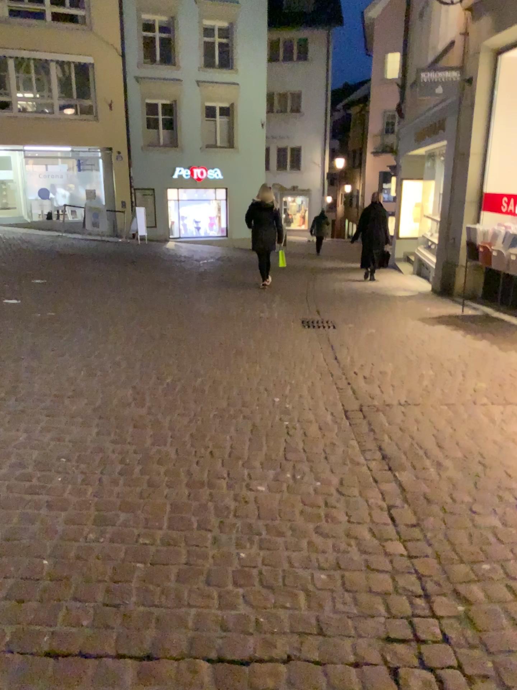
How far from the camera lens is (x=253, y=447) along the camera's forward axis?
301cm

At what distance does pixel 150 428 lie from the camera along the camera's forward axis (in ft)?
10.4

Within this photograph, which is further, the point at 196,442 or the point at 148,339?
the point at 148,339

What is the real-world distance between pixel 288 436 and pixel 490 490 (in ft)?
3.49

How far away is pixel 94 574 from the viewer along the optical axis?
1.96 m

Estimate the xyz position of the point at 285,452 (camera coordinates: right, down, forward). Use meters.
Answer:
(0.15, 0.60, 2.97)

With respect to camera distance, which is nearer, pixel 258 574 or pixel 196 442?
pixel 258 574

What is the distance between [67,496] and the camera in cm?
244

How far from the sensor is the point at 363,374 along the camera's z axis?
427 cm

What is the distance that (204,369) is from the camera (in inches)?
168

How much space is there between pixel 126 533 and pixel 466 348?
3677 millimetres

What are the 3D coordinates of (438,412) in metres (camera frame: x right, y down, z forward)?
(1.13, 0.47, 3.53)

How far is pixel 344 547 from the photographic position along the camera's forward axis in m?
2.20

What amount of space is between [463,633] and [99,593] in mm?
1175

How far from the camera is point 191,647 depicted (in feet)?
5.48

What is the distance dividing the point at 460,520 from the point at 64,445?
6.35 ft

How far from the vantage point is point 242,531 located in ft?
7.43

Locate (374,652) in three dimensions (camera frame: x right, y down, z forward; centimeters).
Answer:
(35, 93, 168)

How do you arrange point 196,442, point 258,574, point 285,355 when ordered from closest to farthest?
point 258,574 < point 196,442 < point 285,355

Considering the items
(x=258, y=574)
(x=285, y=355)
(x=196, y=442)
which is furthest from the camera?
(x=285, y=355)

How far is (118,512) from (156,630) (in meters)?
0.69

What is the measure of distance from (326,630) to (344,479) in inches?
39.7
